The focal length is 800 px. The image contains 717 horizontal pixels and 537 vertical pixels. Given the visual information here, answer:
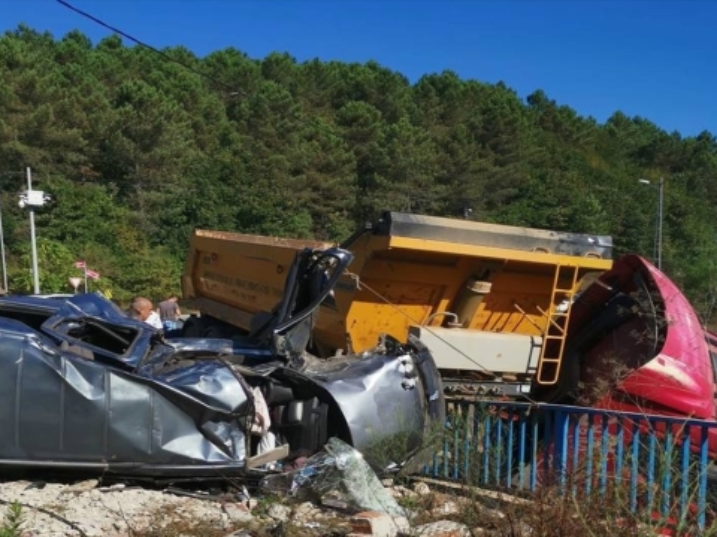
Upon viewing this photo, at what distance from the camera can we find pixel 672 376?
20.4 feet

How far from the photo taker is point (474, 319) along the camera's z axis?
281 inches

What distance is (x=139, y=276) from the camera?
32.2 m

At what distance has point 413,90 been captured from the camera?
2329 inches

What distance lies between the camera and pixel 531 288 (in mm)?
7267

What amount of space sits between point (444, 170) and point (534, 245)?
4209cm

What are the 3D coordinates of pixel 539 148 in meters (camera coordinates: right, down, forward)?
(12.62, -8.38, 56.49)

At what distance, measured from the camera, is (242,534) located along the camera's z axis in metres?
4.00

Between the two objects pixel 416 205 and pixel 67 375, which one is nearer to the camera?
pixel 67 375

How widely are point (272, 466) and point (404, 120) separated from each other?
44.3 meters

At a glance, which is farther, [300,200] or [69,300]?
[300,200]

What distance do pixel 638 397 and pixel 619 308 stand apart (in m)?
1.27

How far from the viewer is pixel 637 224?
46.3m

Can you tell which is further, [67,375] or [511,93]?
[511,93]

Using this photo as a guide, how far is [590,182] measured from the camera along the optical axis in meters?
57.5

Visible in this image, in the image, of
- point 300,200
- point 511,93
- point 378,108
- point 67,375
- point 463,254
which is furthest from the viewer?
point 511,93

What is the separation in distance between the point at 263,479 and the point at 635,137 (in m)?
80.9

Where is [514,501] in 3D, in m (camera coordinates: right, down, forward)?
(0.76, 1.15, 3.97)

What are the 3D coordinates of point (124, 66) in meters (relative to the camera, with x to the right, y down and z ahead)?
(-13.44, -11.64, 45.36)

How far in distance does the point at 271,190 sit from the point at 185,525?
35925mm

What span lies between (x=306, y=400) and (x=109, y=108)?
35.2 m

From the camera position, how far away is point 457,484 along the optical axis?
5.34 m

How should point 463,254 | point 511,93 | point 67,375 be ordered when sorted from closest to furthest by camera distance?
point 67,375, point 463,254, point 511,93
